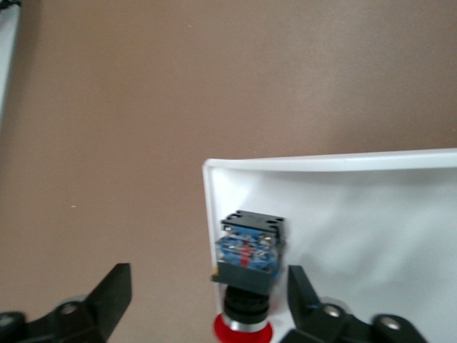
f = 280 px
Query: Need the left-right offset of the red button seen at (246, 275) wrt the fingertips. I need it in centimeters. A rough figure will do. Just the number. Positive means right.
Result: 2
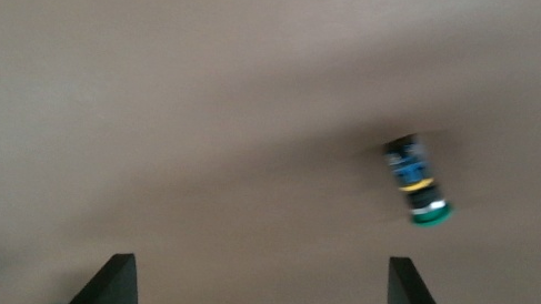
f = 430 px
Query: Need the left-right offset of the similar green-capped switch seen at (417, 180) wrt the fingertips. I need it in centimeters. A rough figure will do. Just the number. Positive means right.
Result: 12
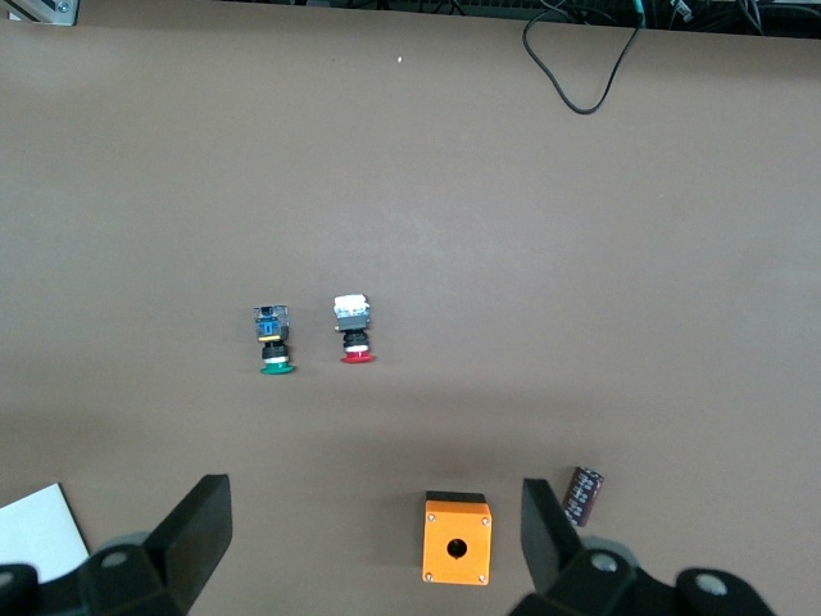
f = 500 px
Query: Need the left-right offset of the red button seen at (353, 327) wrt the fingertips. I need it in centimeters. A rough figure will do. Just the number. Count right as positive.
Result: -5
